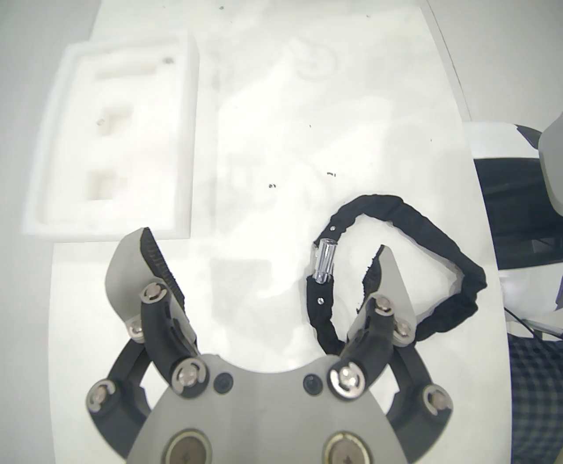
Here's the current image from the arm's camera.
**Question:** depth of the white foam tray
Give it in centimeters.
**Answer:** 26.0 centimetres

